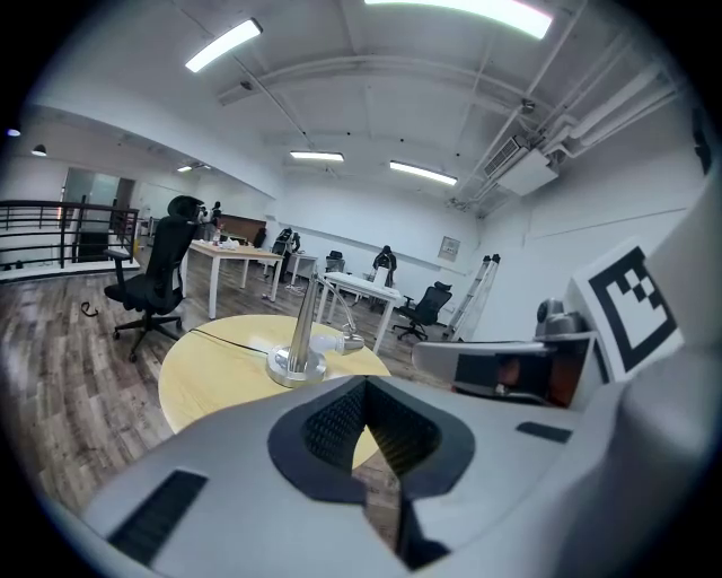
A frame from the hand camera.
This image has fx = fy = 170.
The z-distance from the camera to the lamp located at (300, 333) is 1.2 feet.
Between pixel (473, 224) and pixel (331, 137), the one that comes first in depth is pixel (331, 137).
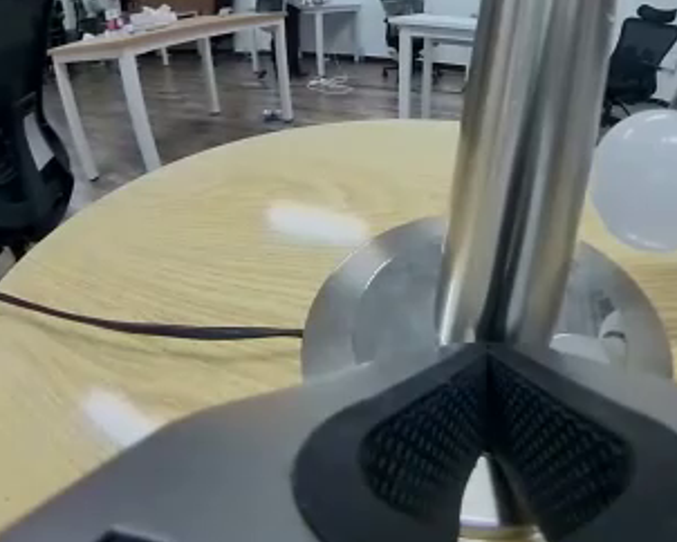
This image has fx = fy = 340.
The z-distance from the camera to pixel (214, 316) is 0.7 feet.
Between pixel (371, 97) and pixel (527, 144), the one that comes first in depth is pixel (527, 144).
